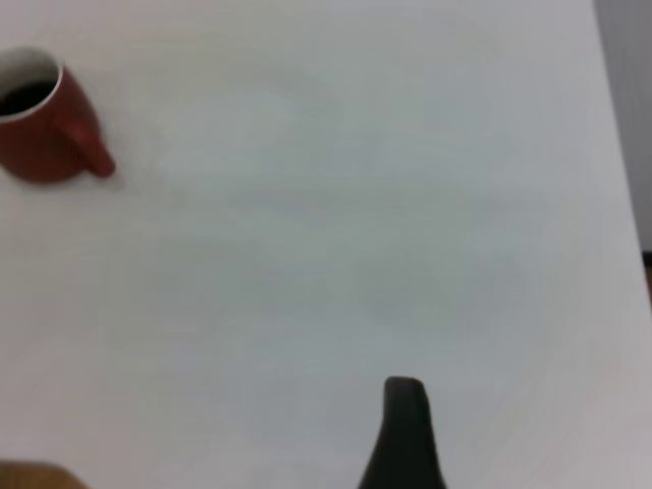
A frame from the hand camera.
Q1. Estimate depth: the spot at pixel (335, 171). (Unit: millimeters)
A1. Approximately 573 millimeters.

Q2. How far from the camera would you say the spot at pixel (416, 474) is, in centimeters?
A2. 8.9 centimeters, roughly.

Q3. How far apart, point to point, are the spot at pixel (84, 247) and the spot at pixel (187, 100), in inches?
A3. About 7.0 inches.

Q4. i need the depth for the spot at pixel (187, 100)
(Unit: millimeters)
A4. It's roughly 610 millimeters from the lens.

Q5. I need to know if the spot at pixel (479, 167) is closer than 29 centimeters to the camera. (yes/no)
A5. no

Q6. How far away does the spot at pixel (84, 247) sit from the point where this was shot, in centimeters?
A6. 53.5 centimeters or so.

